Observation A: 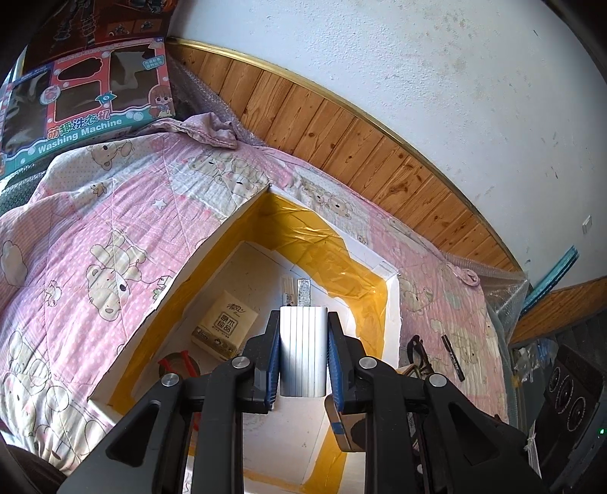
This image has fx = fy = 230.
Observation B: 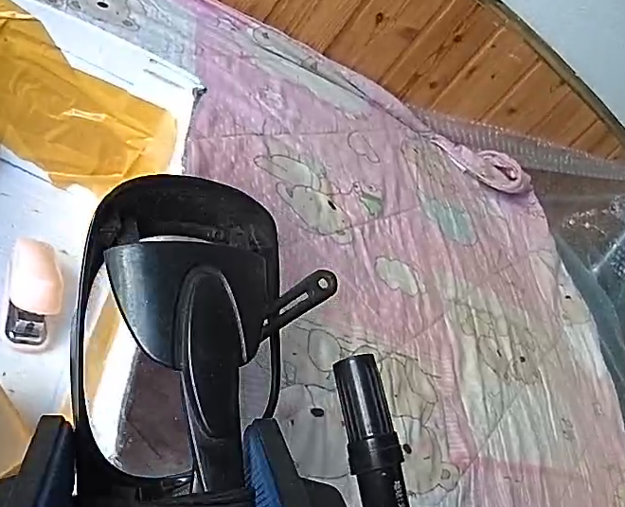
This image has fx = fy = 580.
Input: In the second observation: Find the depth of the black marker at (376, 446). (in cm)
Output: 15.8 cm
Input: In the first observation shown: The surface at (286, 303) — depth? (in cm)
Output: 33.1 cm
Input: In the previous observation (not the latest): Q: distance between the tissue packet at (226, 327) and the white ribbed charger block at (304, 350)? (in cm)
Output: 18.2 cm
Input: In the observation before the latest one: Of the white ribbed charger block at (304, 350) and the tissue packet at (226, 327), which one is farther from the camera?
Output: the tissue packet
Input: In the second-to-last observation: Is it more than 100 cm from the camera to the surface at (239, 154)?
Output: no
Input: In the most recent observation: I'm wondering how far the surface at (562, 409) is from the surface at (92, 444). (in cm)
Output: 65.9 cm
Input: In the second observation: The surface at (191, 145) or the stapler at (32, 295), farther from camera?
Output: the surface at (191, 145)
